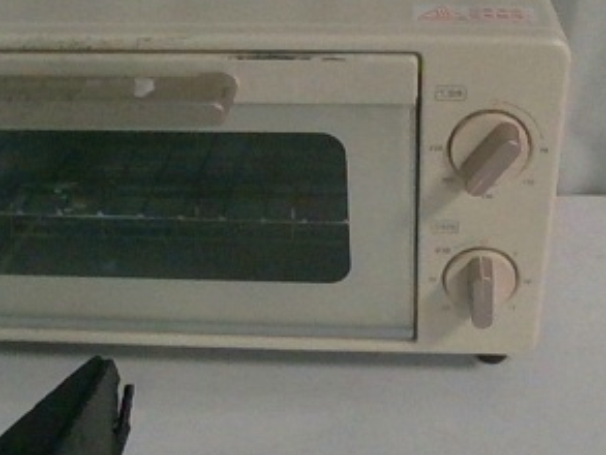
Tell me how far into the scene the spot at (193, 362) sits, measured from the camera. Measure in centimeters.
The distance between the lens and the spot at (193, 362) is 48.5 centimeters.
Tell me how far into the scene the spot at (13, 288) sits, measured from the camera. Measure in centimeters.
The distance between the lens and the spot at (13, 288) is 44.8 centimeters.
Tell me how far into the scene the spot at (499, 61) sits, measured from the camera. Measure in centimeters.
The distance between the lens and the spot at (499, 61) is 34.0 centimeters.
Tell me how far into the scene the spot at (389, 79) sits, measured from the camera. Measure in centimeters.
The distance between the lens and the spot at (389, 79) is 34.9 centimeters.
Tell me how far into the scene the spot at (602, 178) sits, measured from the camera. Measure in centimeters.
The distance between the lens and the spot at (602, 178) is 60.6 centimeters.
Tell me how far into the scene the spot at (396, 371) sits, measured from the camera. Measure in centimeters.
The distance between the lens and the spot at (396, 371) is 47.1 centimeters.
